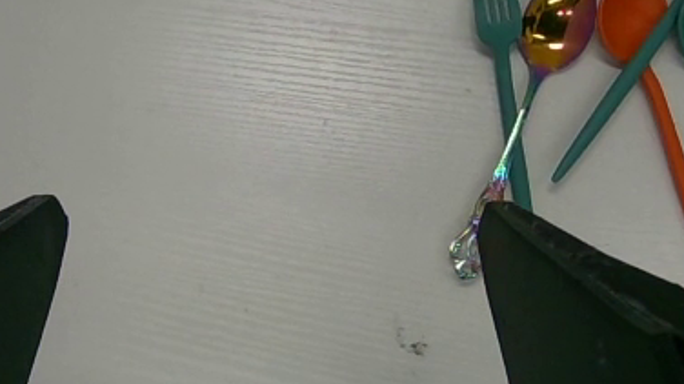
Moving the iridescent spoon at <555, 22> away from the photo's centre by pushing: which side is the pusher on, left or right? Left.
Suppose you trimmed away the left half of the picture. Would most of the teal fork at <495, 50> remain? Yes.
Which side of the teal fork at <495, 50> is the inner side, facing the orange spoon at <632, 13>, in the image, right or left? Right.
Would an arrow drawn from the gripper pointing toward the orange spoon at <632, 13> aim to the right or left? Right.
